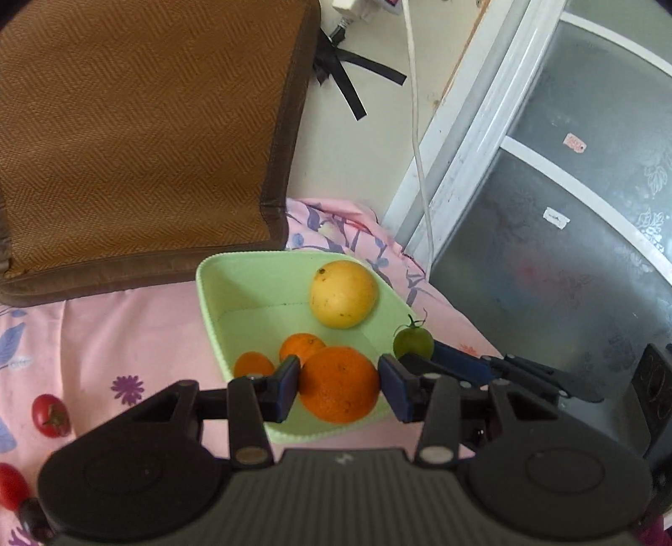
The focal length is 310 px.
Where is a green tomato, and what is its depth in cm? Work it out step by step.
Location: (413, 343)
Edges: (394, 338), (433, 339)
Size in pixels = sqrt((433 - 394)^2 + (339 - 338)^2) = 39 px
True size: about 2.7 cm
Depth = focal length * true size / size in pixels = 310 * 2.7 / 39 = 21.5 cm
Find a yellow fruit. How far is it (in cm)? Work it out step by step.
Location: (342, 292)
Edges: (309, 294), (380, 294)
Size in pixels = 380 - 309 = 71 px
True size: about 6.5 cm
Depth = focal length * true size / size in pixels = 310 * 6.5 / 71 = 28.4 cm
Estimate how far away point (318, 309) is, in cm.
27.5
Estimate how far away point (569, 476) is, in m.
0.04
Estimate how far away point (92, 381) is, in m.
0.16
